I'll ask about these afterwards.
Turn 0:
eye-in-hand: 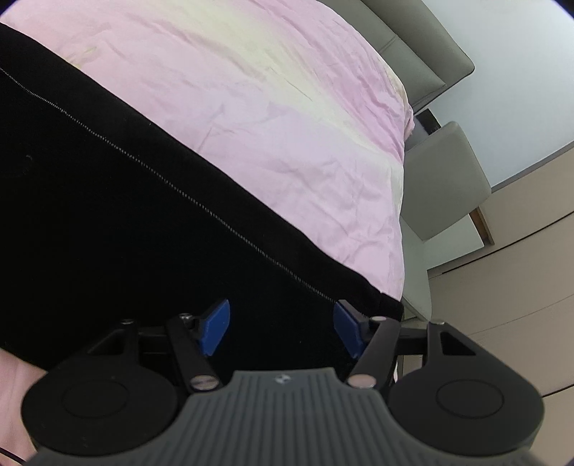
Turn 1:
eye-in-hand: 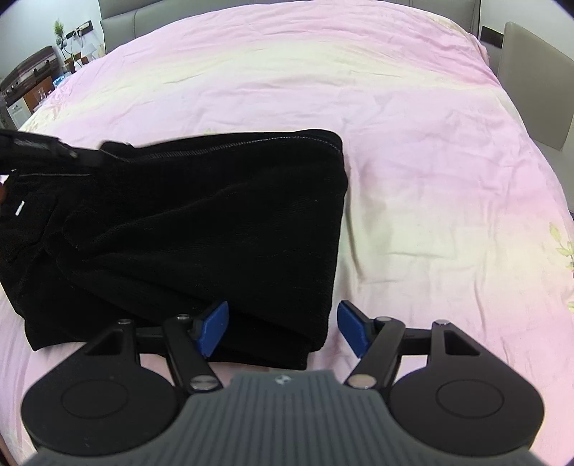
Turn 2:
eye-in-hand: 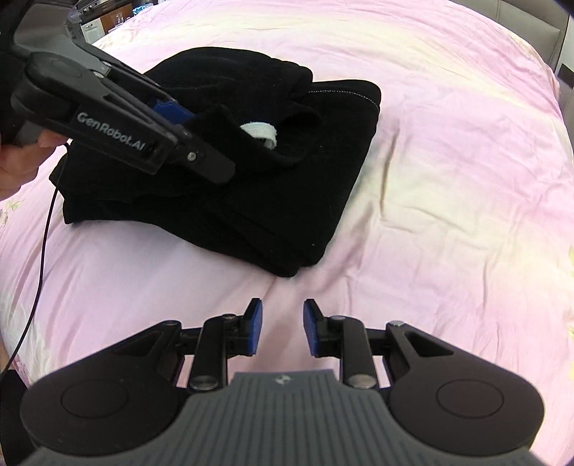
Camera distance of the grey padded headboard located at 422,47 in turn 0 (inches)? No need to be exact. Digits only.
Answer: 31
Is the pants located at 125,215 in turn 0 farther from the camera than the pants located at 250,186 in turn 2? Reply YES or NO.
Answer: NO.
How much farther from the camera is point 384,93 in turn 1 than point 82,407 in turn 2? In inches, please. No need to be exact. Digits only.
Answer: 14
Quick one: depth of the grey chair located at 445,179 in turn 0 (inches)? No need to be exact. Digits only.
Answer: 35
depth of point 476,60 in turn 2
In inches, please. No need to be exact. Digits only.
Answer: 16
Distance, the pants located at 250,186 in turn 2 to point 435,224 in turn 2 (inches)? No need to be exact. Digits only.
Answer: 7
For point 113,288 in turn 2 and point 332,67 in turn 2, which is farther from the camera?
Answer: point 332,67 in turn 2
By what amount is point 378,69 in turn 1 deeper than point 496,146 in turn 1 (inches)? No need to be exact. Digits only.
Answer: 6
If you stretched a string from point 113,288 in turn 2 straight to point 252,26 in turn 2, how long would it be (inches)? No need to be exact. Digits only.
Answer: 27
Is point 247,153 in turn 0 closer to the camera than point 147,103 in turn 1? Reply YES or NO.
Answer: YES.
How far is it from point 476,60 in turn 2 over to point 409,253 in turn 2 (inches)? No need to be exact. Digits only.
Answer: 25
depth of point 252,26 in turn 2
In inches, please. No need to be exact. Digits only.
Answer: 20
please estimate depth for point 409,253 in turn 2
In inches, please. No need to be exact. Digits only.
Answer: 9
